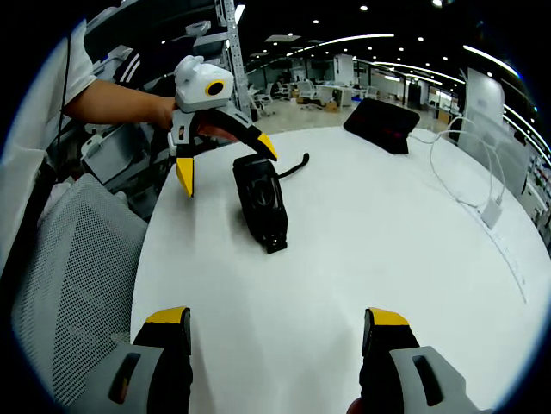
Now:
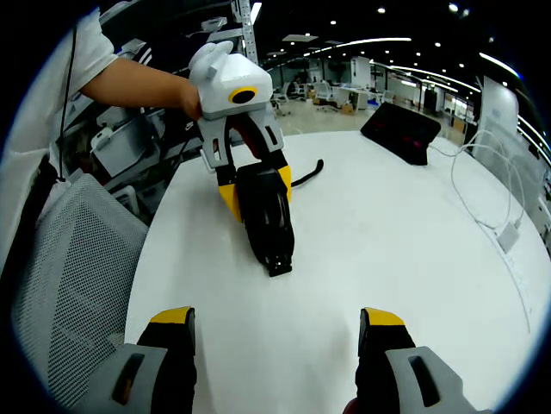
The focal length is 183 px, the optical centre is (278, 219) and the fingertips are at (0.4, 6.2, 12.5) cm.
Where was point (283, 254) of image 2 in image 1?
[279, 232]
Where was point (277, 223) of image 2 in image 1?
[272, 205]
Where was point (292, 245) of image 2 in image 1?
[286, 224]
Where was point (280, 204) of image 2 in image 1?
[274, 188]
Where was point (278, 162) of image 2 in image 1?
[268, 155]
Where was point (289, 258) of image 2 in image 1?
[284, 235]
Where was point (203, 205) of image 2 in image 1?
[199, 201]
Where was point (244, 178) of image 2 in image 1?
[240, 167]
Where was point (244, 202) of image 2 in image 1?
[242, 189]
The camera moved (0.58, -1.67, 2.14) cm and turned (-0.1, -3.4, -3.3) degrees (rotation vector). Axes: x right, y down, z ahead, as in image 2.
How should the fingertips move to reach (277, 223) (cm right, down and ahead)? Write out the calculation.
Match in image 1: (272, 205)
Lens distortion: small
With the camera's turn undone = (272, 205) rotated by (0.1, 3.4, 3.3) degrees = (284, 205)
Shift in y = 205 − 223 = -18 px
Pixels from centre = 205 − 219 = -14 px
Depth = (focal length × move down − pixels from centre × move ahead) / shift = (183 × (-1.67) − (-14) × 2.14) / (-18) = (-305.61 − (-29.96)) / (-18) = -275.65 / (-18) = 15.3 cm
Right of the camera = (x − centre x) × depth / focal length = (277 − 278) × 15.3 / 183 = -0.1 cm
Down from the camera = (y − centre y) × depth / focal length = (223 − 219) × 15.3 / 183 = 0.3 cm
Offset = (right, down, depth) − fingertips = (-0.1, 0.3, 15.3) − (0.4, 6.2, 12.5) = (-0.5, -5.9, 2.8) cm
Would the fingertips close on that exact spot? no
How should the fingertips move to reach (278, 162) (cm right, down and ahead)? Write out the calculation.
Match in image 1: (268, 155)
Lens distortion: small
With the camera's turn undone = (268, 155) rotated by (0.1, 3.4, 3.3) degrees = (283, 155)
Shift in y = 155 − 162 = -7 px, too small to triangulate
Estimated depth ≈ 21.7 cm
Right of the camera ≈ 0.0 cm
Down from the camera ≈ -7.0 cm
Offset = (right, down, depth) − fingertips = (0.0, -7.0, 21.7) − (0.4, 6.2, 12.5) = (-0.4, -13.2, 9.2) cm
Would the fingertips close on that exact spot? no
